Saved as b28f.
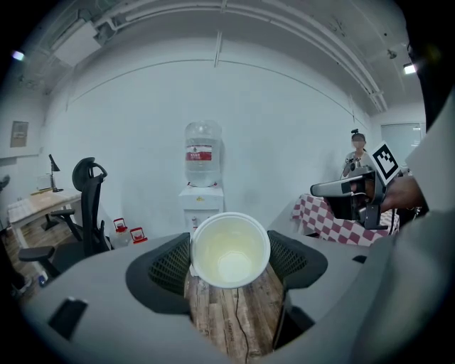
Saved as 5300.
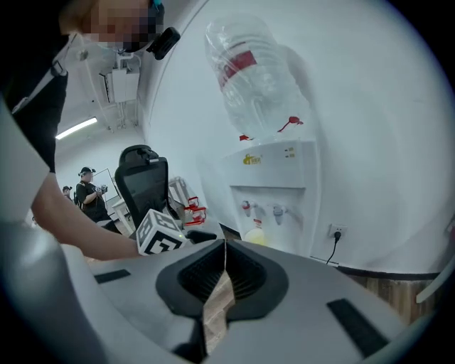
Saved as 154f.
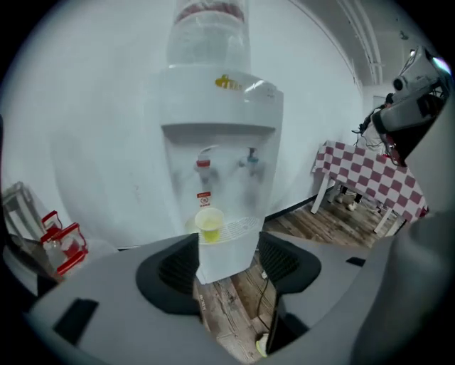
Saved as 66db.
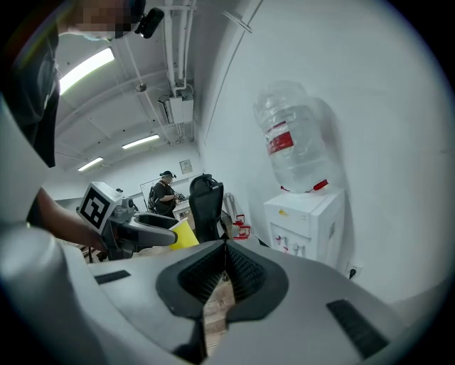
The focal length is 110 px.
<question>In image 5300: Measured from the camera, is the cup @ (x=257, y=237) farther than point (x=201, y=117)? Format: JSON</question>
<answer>{"result": false}</answer>
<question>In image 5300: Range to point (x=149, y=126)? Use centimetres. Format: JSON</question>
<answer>{"result_cm": 190.7}</answer>
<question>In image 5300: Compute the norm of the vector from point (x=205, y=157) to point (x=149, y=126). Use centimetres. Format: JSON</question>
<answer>{"result_cm": 212.1}</answer>
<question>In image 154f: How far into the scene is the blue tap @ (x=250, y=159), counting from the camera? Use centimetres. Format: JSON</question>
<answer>{"result_cm": 22.2}</answer>
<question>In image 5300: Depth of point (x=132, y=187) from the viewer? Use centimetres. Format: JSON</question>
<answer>{"result_cm": 47.3}</answer>
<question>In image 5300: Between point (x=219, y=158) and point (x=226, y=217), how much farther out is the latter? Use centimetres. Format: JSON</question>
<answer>{"result_cm": 26.7}</answer>
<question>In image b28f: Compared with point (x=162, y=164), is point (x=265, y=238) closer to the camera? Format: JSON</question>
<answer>{"result": true}</answer>
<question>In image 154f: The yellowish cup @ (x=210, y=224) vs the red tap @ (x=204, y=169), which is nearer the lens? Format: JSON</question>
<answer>{"result": "red tap"}</answer>
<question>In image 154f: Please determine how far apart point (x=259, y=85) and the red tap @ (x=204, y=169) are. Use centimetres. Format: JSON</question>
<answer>{"result_cm": 19.8}</answer>
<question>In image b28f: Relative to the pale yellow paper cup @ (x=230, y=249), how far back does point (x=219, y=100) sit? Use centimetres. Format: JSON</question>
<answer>{"result_cm": 73.1}</answer>
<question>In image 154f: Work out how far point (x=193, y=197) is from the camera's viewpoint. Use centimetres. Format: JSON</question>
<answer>{"result_cm": 23.4}</answer>
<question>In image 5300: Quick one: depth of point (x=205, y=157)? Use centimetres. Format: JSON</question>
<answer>{"result_cm": 90.0}</answer>
